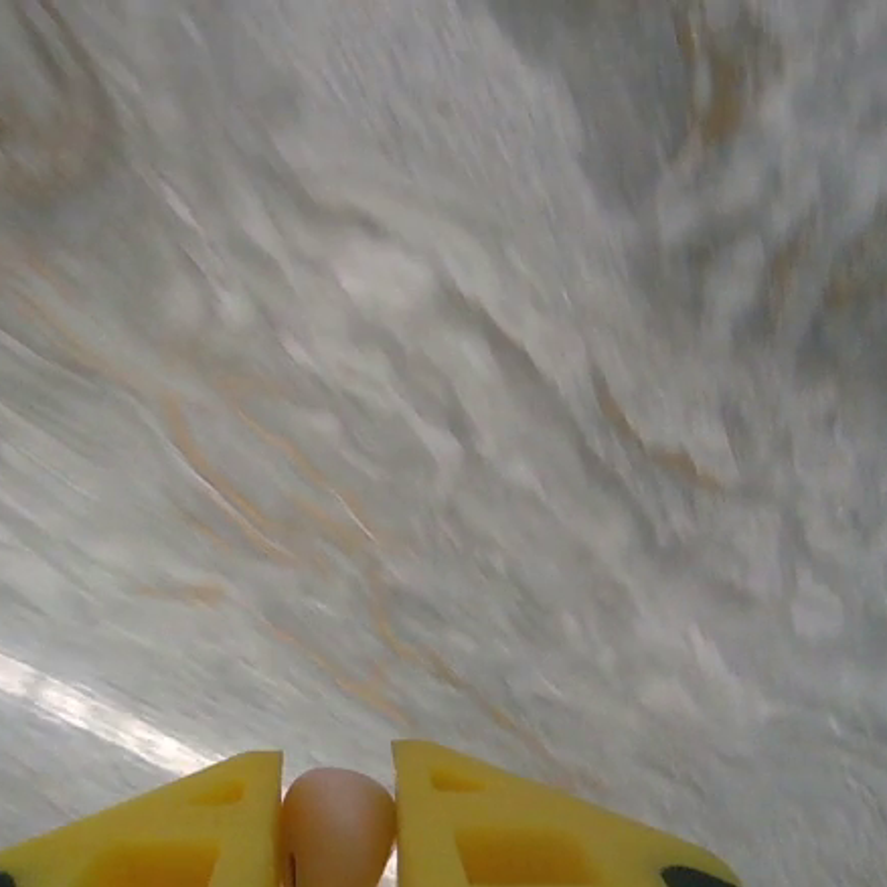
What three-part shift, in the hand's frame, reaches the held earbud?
To get to the held earbud: 0.0 inches to the left, 0.1 inches down and 0.3 inches back.

